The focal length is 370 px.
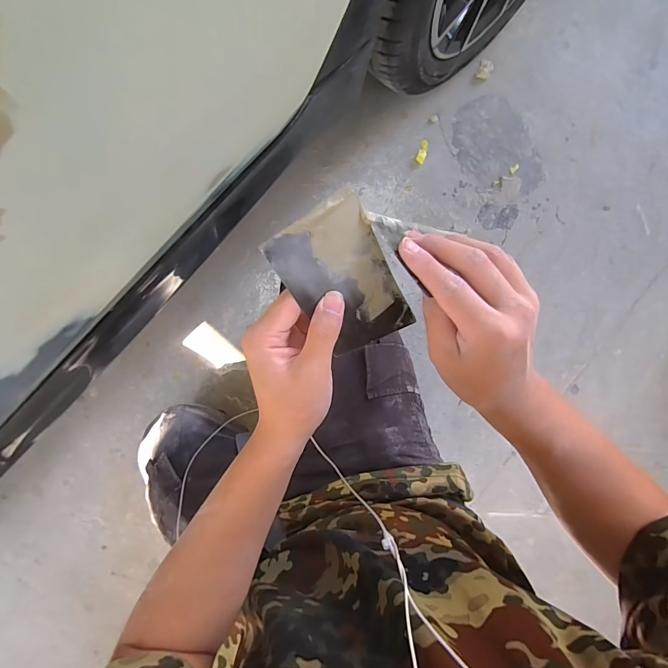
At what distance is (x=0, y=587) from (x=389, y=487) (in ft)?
3.122

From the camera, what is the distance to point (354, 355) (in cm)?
52.1

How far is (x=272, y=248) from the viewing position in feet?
0.787

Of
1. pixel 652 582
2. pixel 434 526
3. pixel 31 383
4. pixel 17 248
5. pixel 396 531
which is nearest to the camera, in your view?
pixel 652 582

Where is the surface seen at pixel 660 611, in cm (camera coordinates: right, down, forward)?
(23.3, 19.8, 26.1)

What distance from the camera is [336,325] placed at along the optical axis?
0.266 m

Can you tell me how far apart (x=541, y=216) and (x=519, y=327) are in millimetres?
741

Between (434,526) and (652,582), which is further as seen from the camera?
(434,526)

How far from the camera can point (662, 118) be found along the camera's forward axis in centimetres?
83.9

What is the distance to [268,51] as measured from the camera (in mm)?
387

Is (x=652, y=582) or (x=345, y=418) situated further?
(x=345, y=418)

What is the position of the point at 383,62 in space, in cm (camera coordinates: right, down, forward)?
(8.2, -45.3, 60.9)

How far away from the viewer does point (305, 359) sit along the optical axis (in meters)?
0.263

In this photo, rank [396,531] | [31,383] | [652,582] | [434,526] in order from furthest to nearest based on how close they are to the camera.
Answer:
1. [31,383]
2. [434,526]
3. [396,531]
4. [652,582]

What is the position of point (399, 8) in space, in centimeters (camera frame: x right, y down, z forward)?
(9.1, -45.3, 50.9)

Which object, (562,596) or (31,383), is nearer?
(31,383)

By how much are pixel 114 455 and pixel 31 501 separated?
0.210 metres

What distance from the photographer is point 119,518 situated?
2.657 feet

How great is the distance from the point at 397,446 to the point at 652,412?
2.365 feet

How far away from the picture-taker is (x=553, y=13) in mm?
840

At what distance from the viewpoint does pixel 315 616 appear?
0.287m

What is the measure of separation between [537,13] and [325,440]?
41.75 inches

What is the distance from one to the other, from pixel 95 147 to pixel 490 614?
1.543 feet
